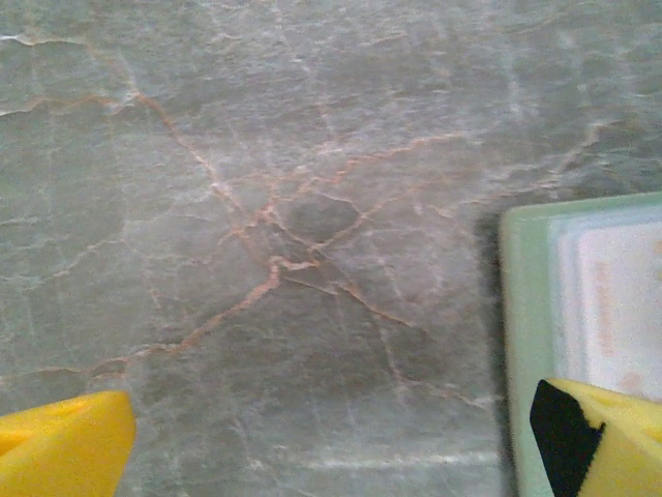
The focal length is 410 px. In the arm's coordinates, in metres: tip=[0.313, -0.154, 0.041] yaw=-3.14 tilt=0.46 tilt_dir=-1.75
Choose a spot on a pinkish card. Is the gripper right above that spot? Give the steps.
Pinkish card: pixel (621, 300)
Where the gripper would land: (323, 363)
Offset right in the image ≈ 0.093 m
Offset up in the image ≈ 0.017 m
Image right, in the arm's axes = (cos(yaw), sin(yaw)) = (cos(-3.14), sin(-3.14)) = (-1.000, -0.002)
Image up, in the arm's axes = (-sin(yaw), cos(yaw)) = (0.002, -1.000)
Move = offset right * image right + offset up * image up = 0.093 * (-1.000, -0.002) + 0.017 * (0.002, -1.000) = (-0.093, -0.017) m
Target = tip + move = (0.313, -0.154) + (-0.093, -0.017) = (0.220, -0.171) m
Length of the move = sqrt((-0.093)^2 + (-0.017)^2) = 0.095 m
Lined up (within 0.02 m)? 0.095 >= 0.02, so no
